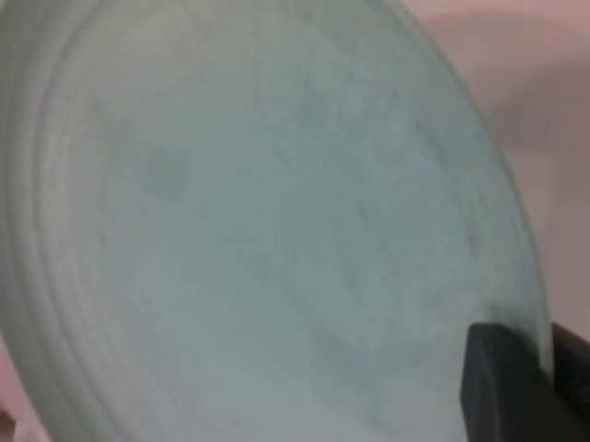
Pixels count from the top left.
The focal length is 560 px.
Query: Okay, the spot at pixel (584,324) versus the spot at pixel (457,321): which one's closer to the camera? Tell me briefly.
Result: That would be the spot at pixel (457,321).
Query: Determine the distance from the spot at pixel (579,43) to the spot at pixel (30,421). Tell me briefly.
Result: I'd say 54.1 cm.
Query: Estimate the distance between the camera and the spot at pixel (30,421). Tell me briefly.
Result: Roughly 53.0 cm.
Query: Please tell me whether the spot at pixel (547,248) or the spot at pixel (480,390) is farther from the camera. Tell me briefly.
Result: I'd go with the spot at pixel (547,248).
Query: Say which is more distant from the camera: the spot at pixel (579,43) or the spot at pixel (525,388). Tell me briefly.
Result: The spot at pixel (579,43) is the more distant one.
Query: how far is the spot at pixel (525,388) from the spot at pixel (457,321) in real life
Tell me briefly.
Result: About 5.3 cm apart.
